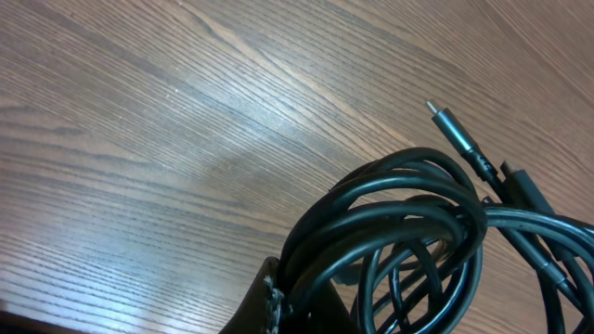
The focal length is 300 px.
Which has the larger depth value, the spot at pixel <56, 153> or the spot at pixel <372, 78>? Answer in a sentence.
The spot at pixel <372, 78> is further away.
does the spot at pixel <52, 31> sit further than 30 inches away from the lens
No.
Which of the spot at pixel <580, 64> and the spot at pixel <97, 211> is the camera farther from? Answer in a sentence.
The more distant is the spot at pixel <580, 64>.
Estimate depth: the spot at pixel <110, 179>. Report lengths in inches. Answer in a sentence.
It's about 12.2 inches away.
